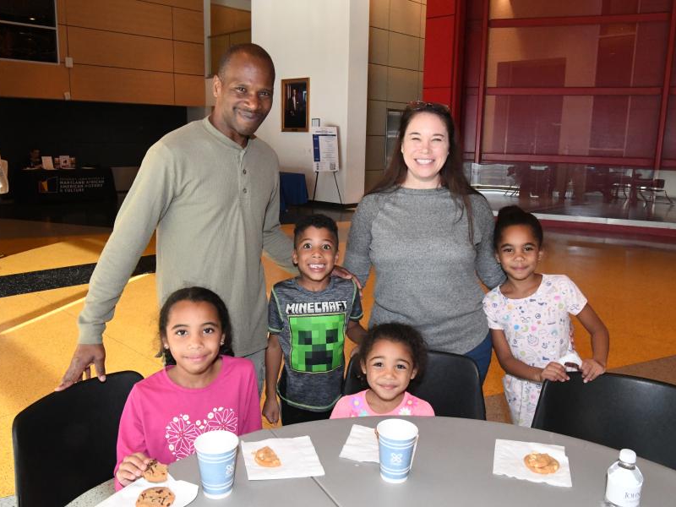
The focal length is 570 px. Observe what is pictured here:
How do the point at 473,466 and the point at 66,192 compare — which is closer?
the point at 473,466

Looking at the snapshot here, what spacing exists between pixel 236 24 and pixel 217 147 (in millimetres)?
14630

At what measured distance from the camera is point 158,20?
13.9m

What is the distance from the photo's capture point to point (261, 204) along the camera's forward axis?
2126 mm

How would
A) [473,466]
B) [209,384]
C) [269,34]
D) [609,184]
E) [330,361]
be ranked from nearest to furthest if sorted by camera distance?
1. [473,466]
2. [209,384]
3. [330,361]
4. [609,184]
5. [269,34]

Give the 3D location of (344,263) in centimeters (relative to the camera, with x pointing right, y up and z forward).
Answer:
(3, -4, 227)

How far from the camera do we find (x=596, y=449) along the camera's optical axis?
1444 mm

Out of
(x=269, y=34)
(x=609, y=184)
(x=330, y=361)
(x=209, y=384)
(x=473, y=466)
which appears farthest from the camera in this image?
(x=269, y=34)

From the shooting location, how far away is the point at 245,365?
6.11 ft

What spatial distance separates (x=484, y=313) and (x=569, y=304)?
0.32 metres

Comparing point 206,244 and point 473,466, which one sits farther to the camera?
point 206,244

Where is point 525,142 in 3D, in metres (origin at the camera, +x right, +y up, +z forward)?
(3.11, 1.84, 9.49)

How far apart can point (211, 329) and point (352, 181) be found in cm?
1029

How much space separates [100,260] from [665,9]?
9405 mm

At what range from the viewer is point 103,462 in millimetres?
1789

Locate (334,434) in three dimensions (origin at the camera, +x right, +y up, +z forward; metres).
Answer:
(-0.01, -0.47, 1.48)

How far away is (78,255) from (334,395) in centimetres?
603

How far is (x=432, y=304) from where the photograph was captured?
205 cm

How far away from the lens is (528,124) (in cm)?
944

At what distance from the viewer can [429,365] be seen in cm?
201

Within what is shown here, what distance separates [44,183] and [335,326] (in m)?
11.7

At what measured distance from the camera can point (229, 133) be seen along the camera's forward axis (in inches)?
79.1

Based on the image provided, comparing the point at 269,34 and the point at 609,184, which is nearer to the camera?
the point at 609,184
